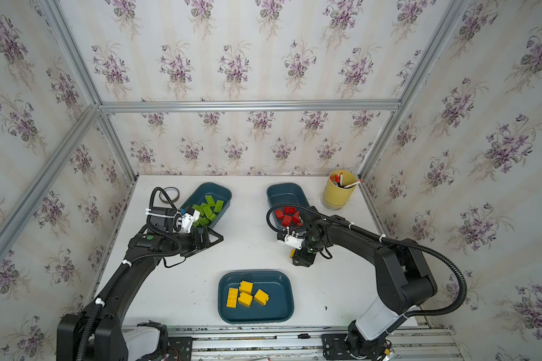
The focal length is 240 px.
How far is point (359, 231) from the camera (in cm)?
59.7
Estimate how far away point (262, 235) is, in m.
1.013
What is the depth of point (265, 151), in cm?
117.9
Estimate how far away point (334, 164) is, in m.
1.255
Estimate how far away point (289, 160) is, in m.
1.229
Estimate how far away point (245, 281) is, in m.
0.857
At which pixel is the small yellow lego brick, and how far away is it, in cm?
(245, 299), 82.2 cm
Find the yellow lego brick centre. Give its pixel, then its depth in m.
(246, 286), 0.851 m
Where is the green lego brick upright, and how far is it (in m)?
(217, 207), 1.095 m
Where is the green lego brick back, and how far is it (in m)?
(209, 199), 1.122 m
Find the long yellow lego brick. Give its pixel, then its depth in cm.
(232, 294), 84.7 cm
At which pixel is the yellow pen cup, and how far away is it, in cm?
(334, 196), 102.5 cm
